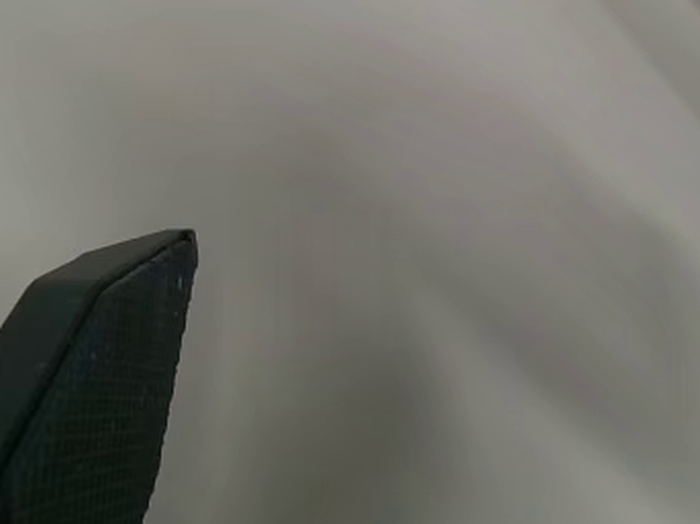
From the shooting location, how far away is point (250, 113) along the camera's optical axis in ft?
0.434

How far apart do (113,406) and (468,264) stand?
2.65 inches

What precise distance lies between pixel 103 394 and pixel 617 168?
0.098 meters

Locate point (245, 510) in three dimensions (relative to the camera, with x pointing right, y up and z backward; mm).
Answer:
(-14, -33, -112)

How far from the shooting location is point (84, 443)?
0.070 meters

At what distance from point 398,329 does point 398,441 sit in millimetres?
17

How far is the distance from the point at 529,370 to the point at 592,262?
0.021 meters

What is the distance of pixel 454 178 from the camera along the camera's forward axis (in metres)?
0.133

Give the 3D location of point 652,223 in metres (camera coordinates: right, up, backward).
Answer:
(0.052, 0.007, -0.135)

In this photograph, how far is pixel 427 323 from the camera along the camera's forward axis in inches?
4.95

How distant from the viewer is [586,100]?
0.143 meters

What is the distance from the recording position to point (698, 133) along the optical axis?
0.146 m

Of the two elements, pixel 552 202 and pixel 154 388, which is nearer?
pixel 154 388

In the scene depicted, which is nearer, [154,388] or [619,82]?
[154,388]

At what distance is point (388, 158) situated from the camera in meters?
0.132

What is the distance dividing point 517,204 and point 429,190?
1.5cm

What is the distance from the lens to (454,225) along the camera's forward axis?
13.0cm

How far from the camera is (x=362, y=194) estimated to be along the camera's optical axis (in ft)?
0.427

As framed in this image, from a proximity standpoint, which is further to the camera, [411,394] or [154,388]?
[411,394]

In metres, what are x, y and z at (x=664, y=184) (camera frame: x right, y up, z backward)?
(0.056, 0.014, -0.139)
